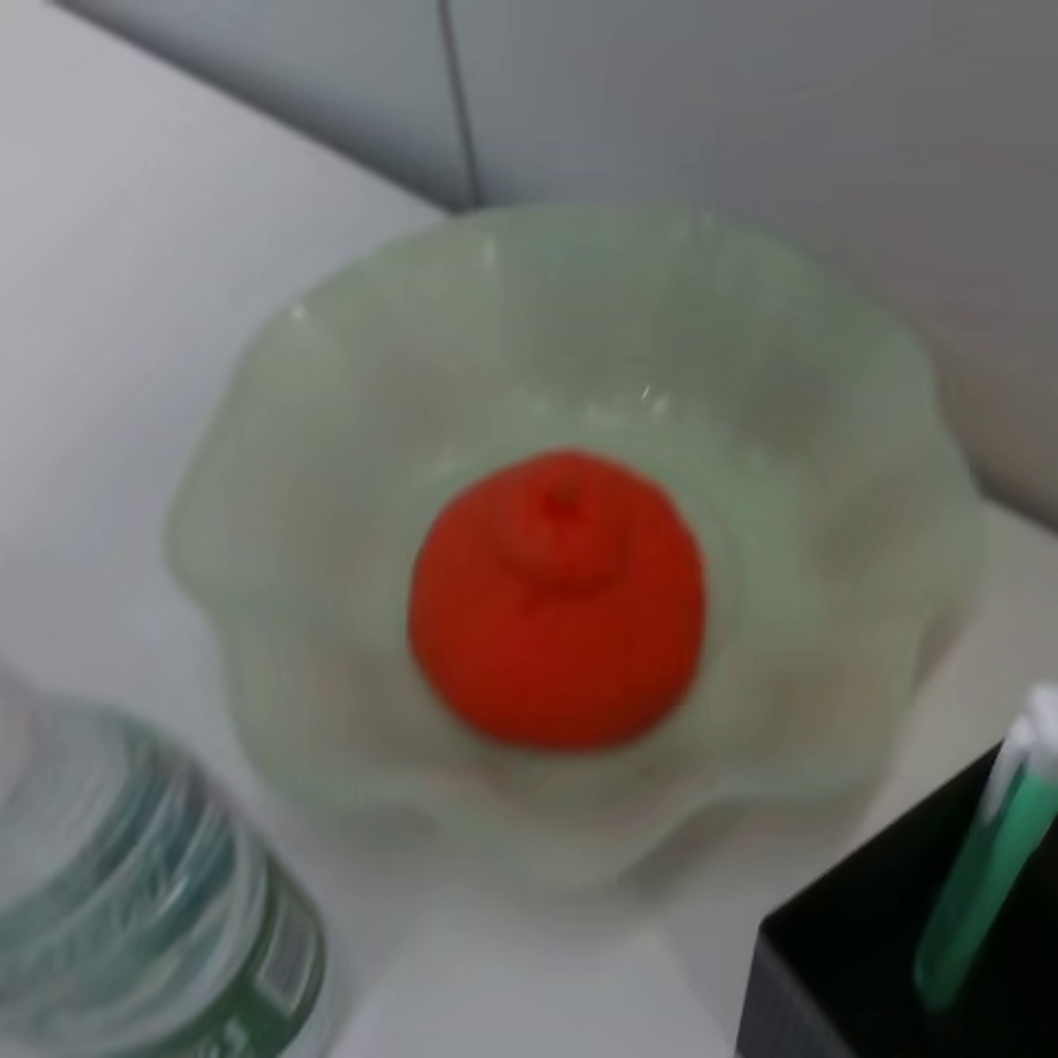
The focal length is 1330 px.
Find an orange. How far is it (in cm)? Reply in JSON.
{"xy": [556, 602], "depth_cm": 33.7}
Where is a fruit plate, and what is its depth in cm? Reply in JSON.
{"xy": [845, 395], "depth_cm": 40.1}
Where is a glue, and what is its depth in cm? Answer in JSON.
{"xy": [999, 849], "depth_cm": 26.7}
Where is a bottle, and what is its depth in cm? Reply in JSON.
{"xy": [115, 904], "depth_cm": 23.1}
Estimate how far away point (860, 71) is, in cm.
35.2
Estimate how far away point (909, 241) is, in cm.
38.5
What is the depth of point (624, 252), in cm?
42.2
